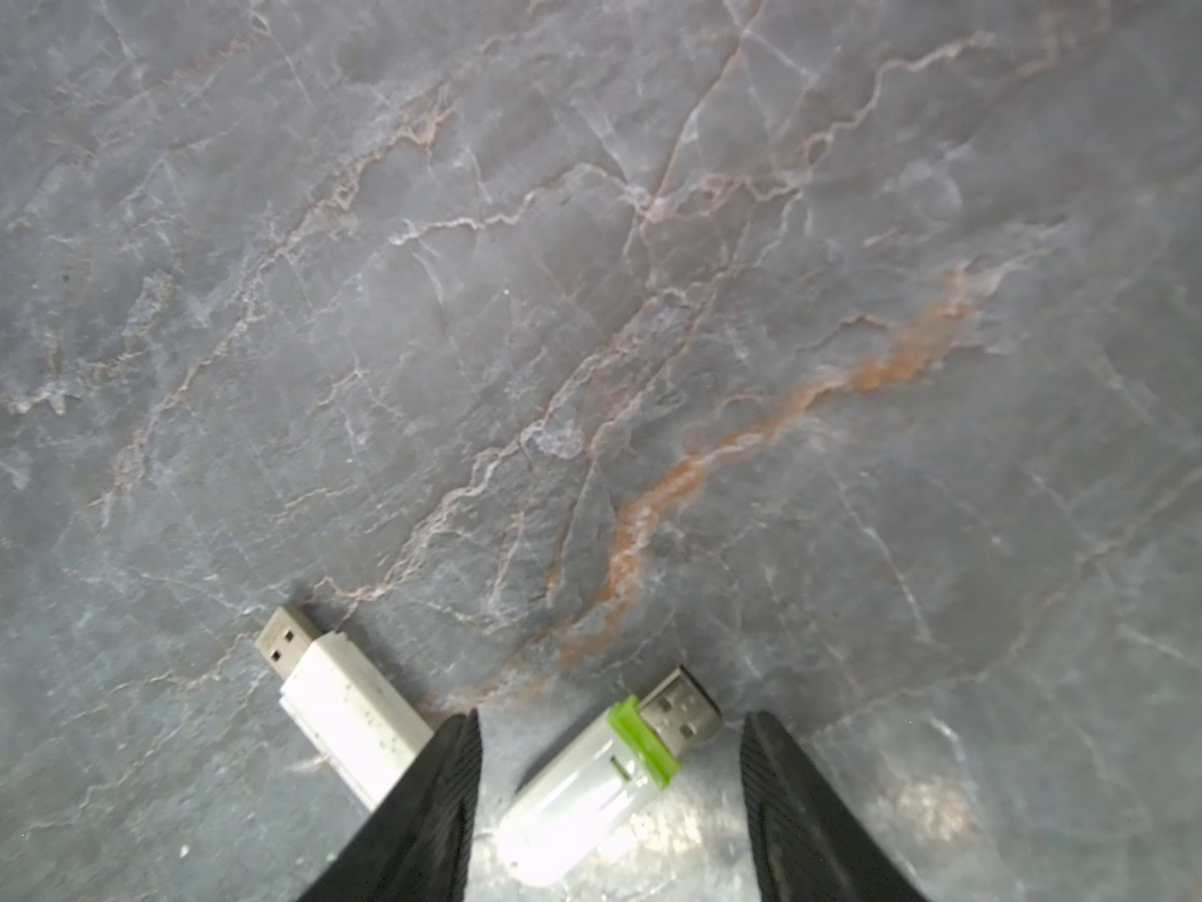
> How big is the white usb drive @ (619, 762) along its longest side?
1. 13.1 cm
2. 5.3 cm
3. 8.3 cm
2
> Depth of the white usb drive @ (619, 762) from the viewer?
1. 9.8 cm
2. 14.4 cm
1
